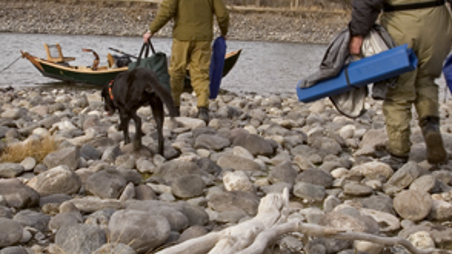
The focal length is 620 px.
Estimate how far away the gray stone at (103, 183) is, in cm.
468.4
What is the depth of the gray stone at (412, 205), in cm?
428.5
